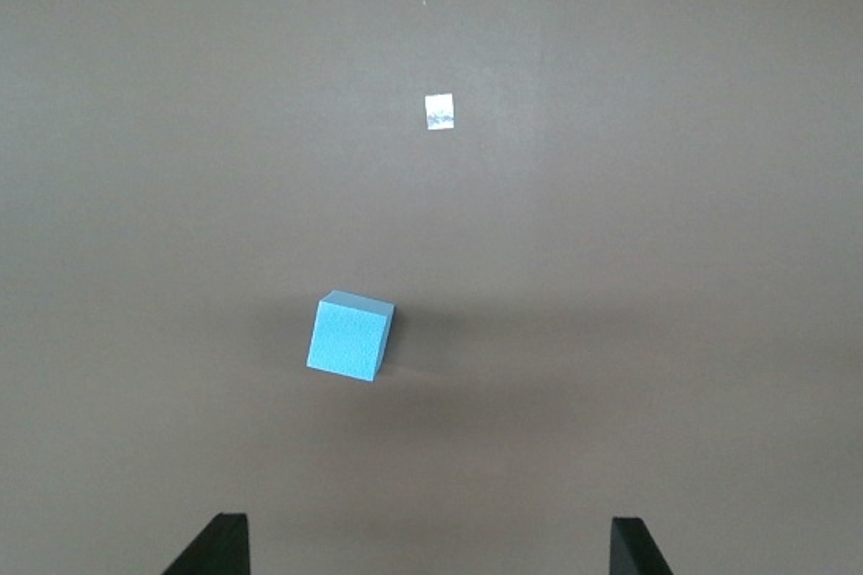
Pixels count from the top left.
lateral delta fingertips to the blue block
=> left 3.7 inches
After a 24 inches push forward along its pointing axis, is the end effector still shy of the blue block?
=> no
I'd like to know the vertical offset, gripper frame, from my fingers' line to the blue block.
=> up 0.3 inches
